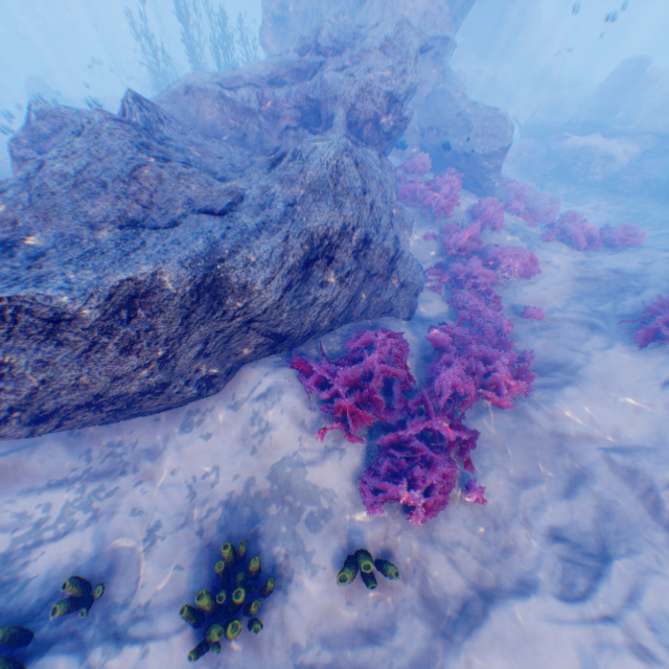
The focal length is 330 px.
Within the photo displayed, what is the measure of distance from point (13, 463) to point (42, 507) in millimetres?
936

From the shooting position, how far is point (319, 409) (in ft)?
17.2

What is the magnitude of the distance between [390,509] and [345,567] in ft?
3.15

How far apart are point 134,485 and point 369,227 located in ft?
18.9

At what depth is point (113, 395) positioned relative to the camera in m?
4.57

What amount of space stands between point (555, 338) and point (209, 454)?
24.7 feet

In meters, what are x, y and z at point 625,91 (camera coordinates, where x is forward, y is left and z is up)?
(20.94, -18.22, 15.21)

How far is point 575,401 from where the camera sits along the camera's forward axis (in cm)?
650

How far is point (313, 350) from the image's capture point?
605 centimetres

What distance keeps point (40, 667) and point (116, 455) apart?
241 centimetres

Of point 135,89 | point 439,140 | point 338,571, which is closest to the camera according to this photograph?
point 338,571

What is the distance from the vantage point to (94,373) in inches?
166

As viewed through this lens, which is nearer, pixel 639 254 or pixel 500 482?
pixel 500 482

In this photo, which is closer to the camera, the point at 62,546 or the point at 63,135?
the point at 62,546

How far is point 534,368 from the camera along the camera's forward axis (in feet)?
23.5

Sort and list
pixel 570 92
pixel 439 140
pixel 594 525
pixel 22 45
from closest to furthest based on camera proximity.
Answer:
pixel 594 525 < pixel 439 140 < pixel 570 92 < pixel 22 45

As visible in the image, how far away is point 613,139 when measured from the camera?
61.7ft

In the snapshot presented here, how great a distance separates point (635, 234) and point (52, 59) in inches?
3145

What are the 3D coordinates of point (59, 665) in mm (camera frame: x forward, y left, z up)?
(3576, 2945, -3537)

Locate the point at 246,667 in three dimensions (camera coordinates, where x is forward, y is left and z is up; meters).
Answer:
(3.61, 0.95, -3.60)

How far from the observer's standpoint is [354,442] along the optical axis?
4742mm

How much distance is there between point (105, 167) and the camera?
4961 mm
